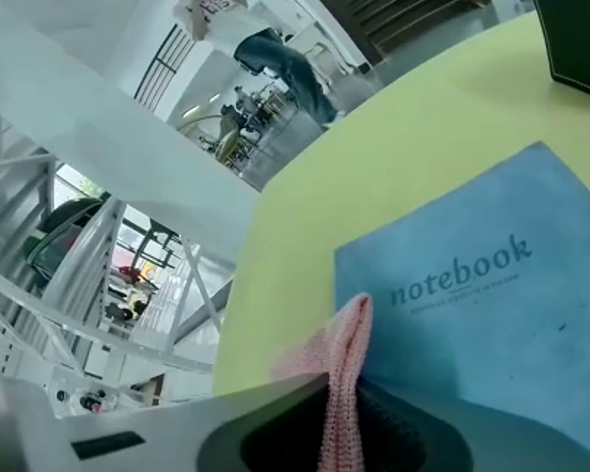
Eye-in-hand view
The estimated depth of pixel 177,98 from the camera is 532.7 centimeters.
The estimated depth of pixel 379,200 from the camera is 16.6 centimeters.
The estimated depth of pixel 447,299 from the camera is 7.8 centimeters.
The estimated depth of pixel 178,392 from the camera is 168.9 centimeters.
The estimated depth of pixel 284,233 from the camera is 26.1 centimeters.
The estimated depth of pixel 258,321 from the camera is 20.7 centimeters.
